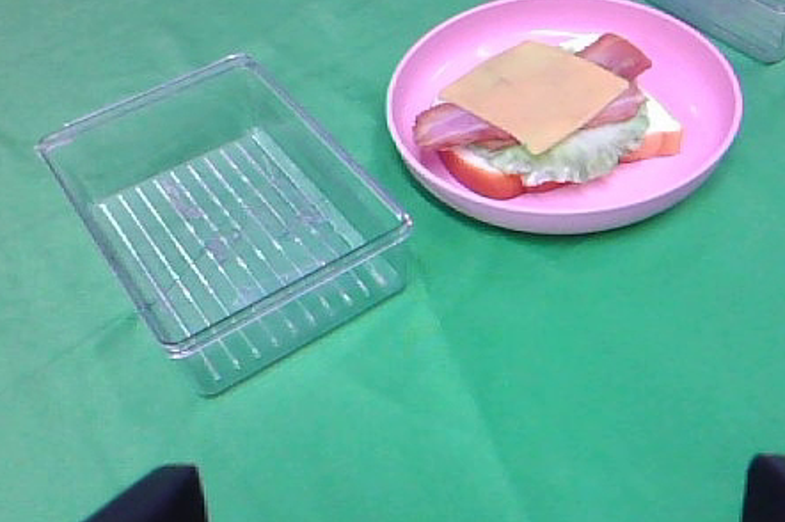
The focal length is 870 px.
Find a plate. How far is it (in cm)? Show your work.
Position in the image: (693, 80)
Opposite edges: (388, 113), (741, 113)
Span in the image = 741 - 388 = 353 px
True span: about 20.6 cm
Distance = focal length * true span / span in the image = 870 * 20.6 / 353 = 50.8 cm
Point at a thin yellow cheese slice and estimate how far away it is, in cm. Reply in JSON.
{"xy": [539, 91], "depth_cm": 51.2}
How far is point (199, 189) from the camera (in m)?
0.530
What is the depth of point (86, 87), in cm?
60.2
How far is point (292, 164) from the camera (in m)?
0.537
